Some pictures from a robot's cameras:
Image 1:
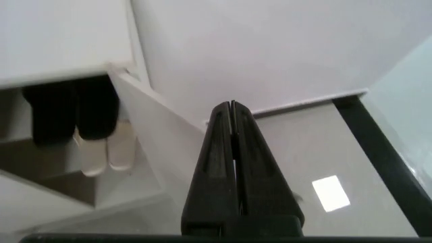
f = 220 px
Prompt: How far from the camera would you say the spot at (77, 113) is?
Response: Approx. 47.2 cm.

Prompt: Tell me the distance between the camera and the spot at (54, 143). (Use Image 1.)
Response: Approx. 45.0 cm.

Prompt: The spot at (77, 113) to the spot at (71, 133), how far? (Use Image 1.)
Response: Approx. 4.6 cm.

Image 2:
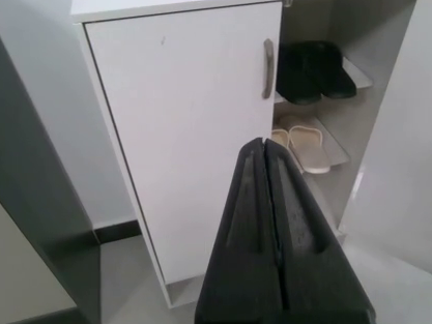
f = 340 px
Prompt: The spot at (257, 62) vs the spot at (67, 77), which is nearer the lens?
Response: The spot at (257, 62).

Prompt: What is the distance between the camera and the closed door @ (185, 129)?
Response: Approx. 48.9 cm.

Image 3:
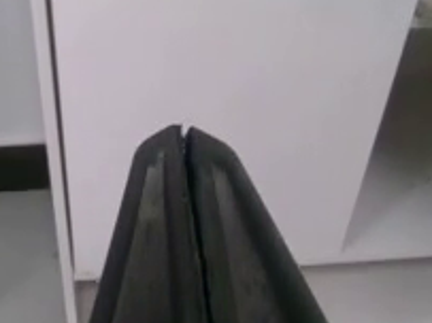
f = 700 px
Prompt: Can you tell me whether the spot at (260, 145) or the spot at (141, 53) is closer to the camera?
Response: The spot at (141, 53).

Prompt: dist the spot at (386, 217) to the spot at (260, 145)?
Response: Approx. 19.2 cm.

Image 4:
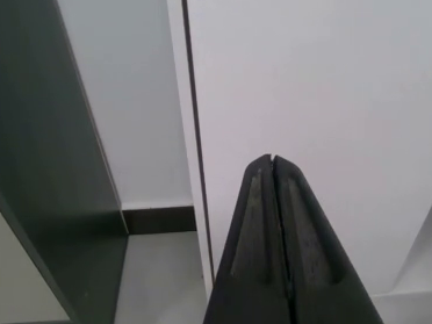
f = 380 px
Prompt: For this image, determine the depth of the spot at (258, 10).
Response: Approx. 24.3 cm.

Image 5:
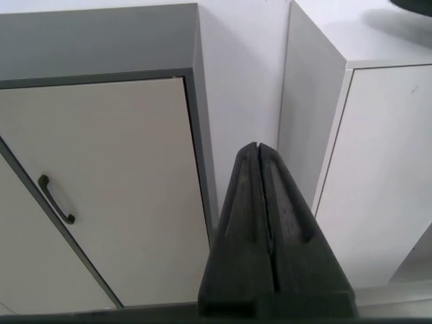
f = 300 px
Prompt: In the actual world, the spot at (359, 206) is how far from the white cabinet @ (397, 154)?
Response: Approx. 11.6 cm.

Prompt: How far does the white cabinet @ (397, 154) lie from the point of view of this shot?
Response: Approx. 39.2 cm.

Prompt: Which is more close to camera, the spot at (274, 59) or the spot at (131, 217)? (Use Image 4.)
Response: The spot at (274, 59).

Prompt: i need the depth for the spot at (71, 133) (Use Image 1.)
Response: Approx. 46.0 cm.

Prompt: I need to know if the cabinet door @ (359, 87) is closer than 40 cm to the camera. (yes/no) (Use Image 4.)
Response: Yes.

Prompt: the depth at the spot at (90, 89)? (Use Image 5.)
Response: Approx. 32.4 cm.

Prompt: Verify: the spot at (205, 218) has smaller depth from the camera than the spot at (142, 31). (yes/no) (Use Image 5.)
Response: No.

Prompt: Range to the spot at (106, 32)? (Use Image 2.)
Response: Approx. 37.8 cm.

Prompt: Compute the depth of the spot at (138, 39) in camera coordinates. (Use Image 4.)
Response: Approx. 51.3 cm.

